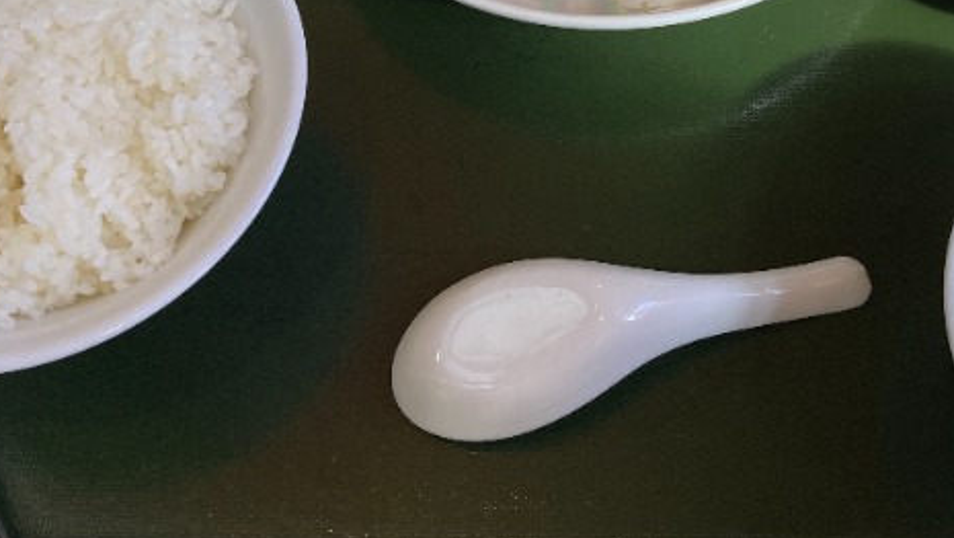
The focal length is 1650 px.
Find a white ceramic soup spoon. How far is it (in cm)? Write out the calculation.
Location: (583, 333)
Opposite edges: (394, 378), (862, 267)
Apparent span = √((862 - 394)² + (378 - 267)²) = 481 px
True span ≈ 13.0 cm
Distance from the camera = focal length × true span / apparent span = 1650 × 13.0 / 481 = 44.6 cm
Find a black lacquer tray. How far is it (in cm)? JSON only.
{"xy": [622, 185], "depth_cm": 49.2}
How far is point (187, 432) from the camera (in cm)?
45.3
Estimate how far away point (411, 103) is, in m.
0.508
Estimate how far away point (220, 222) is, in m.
0.441
